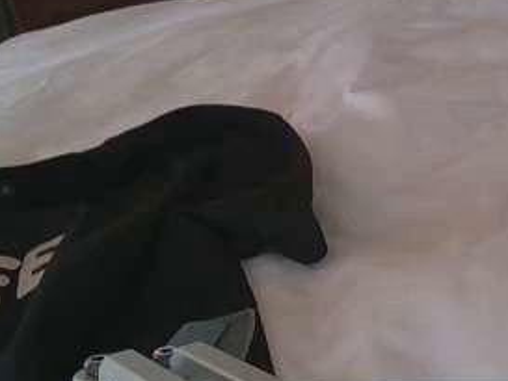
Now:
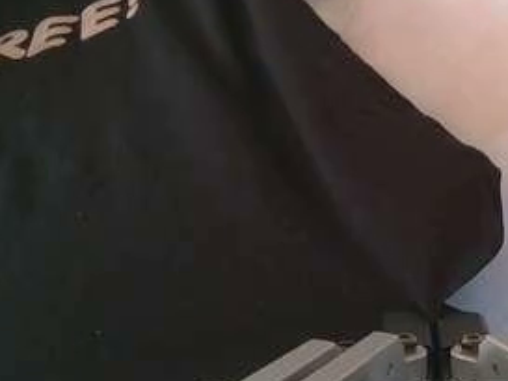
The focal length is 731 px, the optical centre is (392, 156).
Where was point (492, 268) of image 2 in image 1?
out of view
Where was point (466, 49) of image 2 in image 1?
out of view
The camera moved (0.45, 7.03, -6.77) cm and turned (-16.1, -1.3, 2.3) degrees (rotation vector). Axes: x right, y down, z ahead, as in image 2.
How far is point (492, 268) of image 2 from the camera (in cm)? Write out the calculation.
Same point in image 1: out of view, so can't triangulate
Depth by eye ~ 27.4 cm
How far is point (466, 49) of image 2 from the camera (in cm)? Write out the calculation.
Same point in image 1: out of view, so can't triangulate
Depth by eye ~ 37.9 cm
